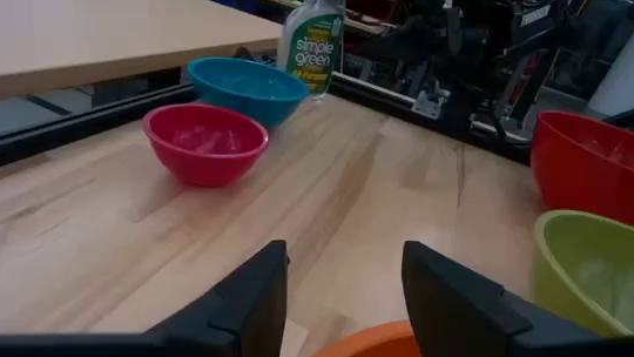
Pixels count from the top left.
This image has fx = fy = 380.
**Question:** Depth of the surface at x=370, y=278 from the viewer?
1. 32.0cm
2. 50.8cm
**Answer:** 1. 32.0cm

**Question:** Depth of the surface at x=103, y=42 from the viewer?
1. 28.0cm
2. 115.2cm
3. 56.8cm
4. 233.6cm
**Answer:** 3. 56.8cm

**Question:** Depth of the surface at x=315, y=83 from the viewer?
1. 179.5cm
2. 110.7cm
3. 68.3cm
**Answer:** 3. 68.3cm

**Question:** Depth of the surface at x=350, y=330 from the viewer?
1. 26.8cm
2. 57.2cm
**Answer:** 1. 26.8cm

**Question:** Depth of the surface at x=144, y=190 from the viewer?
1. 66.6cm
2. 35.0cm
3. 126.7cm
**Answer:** 2. 35.0cm

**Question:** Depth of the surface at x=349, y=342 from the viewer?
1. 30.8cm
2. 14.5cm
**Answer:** 2. 14.5cm

